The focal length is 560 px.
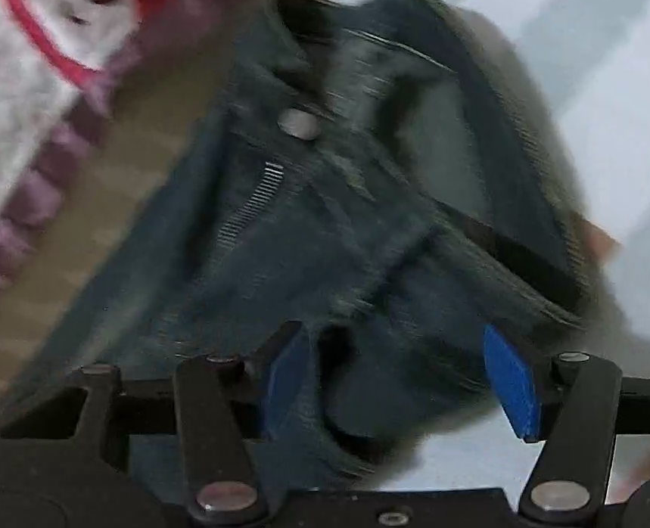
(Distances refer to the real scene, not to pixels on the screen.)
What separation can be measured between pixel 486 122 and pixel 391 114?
2.29 inches

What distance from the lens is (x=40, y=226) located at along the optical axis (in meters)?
0.491

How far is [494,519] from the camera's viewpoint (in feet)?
0.182

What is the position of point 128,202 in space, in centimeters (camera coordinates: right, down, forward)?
(-19.2, -5.6, 52.0)

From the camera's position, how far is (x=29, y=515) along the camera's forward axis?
0.175 feet

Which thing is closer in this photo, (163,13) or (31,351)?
(163,13)

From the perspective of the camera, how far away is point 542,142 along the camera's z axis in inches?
9.26

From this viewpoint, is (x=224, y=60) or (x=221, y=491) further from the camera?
(x=224, y=60)

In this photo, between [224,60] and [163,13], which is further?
[224,60]

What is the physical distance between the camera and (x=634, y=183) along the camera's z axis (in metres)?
0.196

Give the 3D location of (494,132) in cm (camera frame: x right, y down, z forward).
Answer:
(7.4, -5.7, 23.4)

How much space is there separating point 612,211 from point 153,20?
35.6 cm

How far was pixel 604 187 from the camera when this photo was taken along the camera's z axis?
205 millimetres

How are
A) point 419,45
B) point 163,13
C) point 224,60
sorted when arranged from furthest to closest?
point 224,60
point 163,13
point 419,45

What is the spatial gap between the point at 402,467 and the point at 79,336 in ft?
1.232

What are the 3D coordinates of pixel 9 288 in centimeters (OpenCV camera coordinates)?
(-32.9, 3.3, 51.9)

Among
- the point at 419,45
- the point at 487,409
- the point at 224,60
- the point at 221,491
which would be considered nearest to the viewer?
the point at 221,491

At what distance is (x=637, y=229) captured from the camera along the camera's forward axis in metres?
0.188

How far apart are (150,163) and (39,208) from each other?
0.383 feet

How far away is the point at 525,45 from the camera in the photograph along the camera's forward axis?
0.265 m

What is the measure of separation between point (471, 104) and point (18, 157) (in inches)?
15.75

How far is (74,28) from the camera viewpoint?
1.219ft
